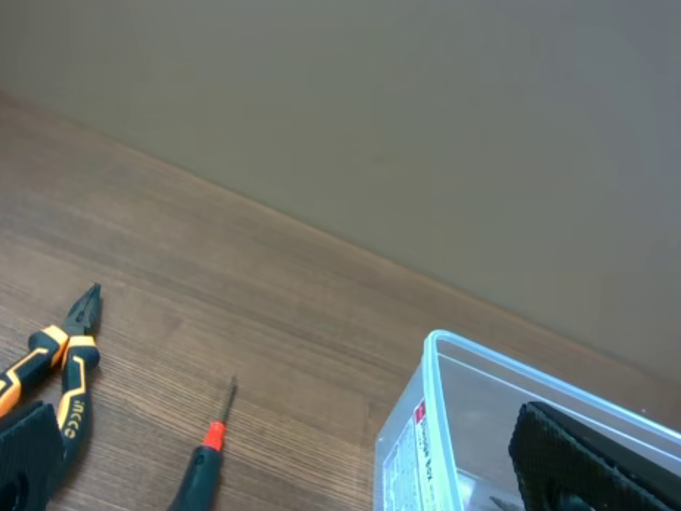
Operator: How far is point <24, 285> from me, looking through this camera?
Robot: roughly 0.323 meters
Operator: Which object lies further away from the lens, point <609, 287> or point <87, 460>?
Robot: point <609, 287>
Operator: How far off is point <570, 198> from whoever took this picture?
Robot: roughly 0.607 meters
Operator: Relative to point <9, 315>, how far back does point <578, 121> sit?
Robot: roughly 0.274 meters
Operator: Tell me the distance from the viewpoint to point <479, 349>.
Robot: roughly 0.319 meters
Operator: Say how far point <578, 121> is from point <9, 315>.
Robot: roughly 0.590 meters
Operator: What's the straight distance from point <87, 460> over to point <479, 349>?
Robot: roughly 0.241 meters
